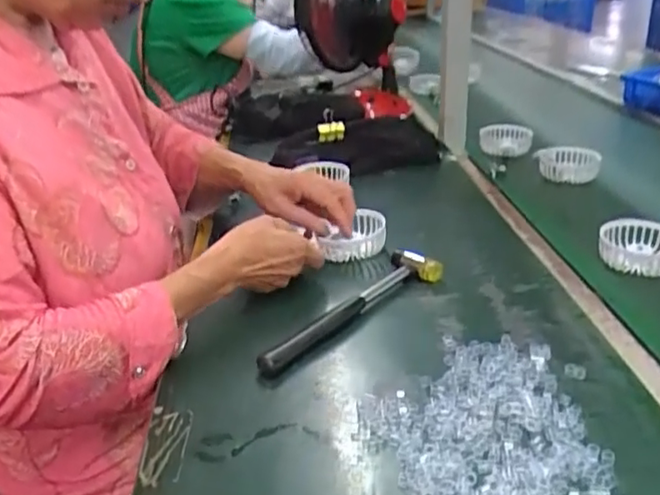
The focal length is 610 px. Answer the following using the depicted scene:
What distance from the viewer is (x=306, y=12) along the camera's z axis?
3.435ft

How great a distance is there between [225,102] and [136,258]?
0.660m

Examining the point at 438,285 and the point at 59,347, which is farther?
the point at 438,285

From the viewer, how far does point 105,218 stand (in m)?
0.572

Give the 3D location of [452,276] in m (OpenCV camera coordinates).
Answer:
(0.134, 0.031, 0.669)

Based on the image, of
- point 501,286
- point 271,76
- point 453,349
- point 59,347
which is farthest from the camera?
point 271,76

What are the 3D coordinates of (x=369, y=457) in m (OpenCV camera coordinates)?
(0.030, 0.159, 0.463)

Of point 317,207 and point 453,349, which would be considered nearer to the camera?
point 453,349

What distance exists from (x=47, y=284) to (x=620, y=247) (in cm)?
58.3

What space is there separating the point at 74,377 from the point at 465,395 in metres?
0.319

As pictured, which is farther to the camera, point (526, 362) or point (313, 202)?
point (313, 202)

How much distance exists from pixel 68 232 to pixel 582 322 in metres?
0.476

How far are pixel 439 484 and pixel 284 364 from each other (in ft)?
0.596

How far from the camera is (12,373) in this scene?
475mm

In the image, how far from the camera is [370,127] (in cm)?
93.9

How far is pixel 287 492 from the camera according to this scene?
1.451 ft

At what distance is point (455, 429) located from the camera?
1.545 feet

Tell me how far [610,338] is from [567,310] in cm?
5.6

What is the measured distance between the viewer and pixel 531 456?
438mm

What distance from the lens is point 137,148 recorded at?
658 mm

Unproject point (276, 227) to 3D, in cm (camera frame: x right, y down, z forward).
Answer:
(-5.5, -2.1, 63.3)

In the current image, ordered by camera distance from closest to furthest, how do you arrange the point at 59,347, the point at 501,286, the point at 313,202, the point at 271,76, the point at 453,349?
the point at 59,347
the point at 453,349
the point at 501,286
the point at 313,202
the point at 271,76

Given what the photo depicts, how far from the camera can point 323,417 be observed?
0.503 meters
